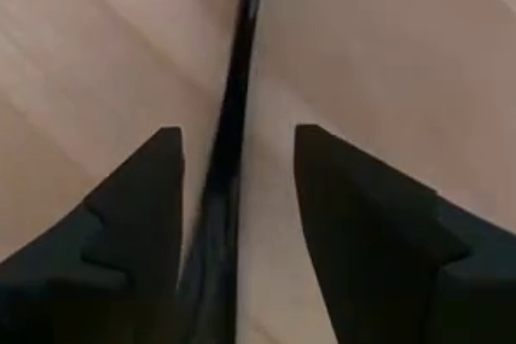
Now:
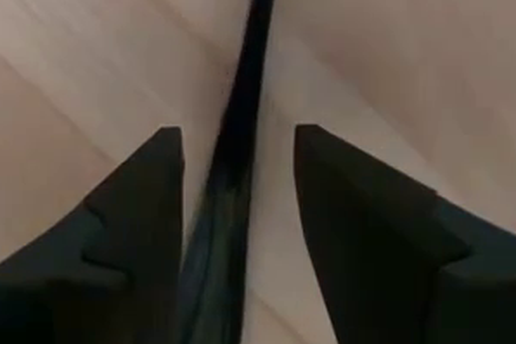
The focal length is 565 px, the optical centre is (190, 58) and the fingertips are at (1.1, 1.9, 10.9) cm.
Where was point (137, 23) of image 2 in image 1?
[127, 63]
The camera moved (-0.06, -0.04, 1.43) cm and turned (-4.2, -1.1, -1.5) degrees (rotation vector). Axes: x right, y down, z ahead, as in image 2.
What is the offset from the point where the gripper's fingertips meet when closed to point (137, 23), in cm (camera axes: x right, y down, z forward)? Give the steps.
Match in image 1: (127, 63)
Lens distortion: small
Corrected for the turn = (127, 63) rotated by (4.2, 1.1, 1.5) degrees = (138, 20)
Disparity in y = 20 − 23 = -3 px, too small to triangulate
Depth by eye ≈ 12.5 cm
Right of the camera = (x − centre x) × depth ÷ focal length = (137 − 190) × 12.5 ÷ 565 = -1.2 cm
Down from the camera = (y − centre y) × depth ÷ focal length = (23 − 58) × 12.5 ÷ 565 = -0.8 cm
From the fingertips = (right, down, depth) − fingertips = (-1.2, -0.8, 12.5) − (1.1, 1.9, 10.9) = (-2.3, -2.7, 1.6) cm
Between the fingers? no
